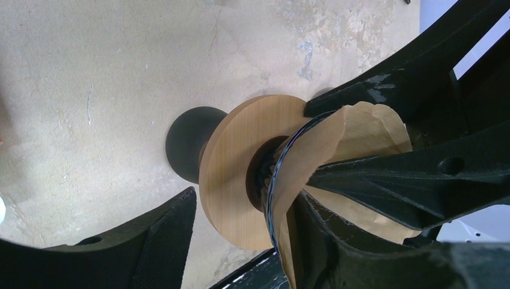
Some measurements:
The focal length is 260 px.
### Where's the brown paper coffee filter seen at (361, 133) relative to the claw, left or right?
right

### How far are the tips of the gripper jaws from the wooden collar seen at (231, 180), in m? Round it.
approximately 0.03 m

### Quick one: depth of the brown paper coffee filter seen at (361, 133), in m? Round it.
approximately 0.13 m

